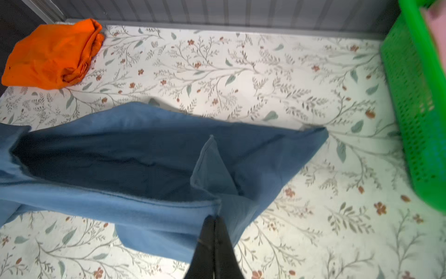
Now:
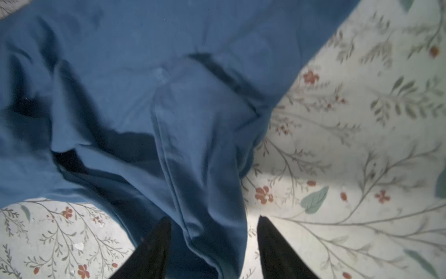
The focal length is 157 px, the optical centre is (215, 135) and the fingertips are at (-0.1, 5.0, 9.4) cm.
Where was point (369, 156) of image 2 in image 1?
[329, 256]
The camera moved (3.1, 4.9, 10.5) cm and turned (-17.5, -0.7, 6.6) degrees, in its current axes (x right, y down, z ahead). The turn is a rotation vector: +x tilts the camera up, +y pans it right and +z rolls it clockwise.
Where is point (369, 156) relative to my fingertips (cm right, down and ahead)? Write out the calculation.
In image 1: (329, 256)
Lens distortion: small
With the camera's turn undone = (329, 256) rotated by (17.5, 0.7, -6.6) degrees = (324, 182)
Disparity in x = 324 − 369 = -45 px
Pixels from centre = 324 − 215 = 109 px
Depth = (focal length × move right − pixels from centre × move ahead) / disparity = (157 × 3.1 − 109 × 10.5) / (-45) = (486.7 − 1144.5) / (-45) = -657.8 / (-45) = 14.6 cm
Right of the camera ≈ 14.4 cm
Down from the camera ≈ 1.7 cm
Offset = (right, down, depth) − fingertips = (14.4, 1.7, 14.6) − (-0.1, 5.0, 9.4) = (14.5, -3.3, 5.2) cm
Is that point where the fingertips would close? no
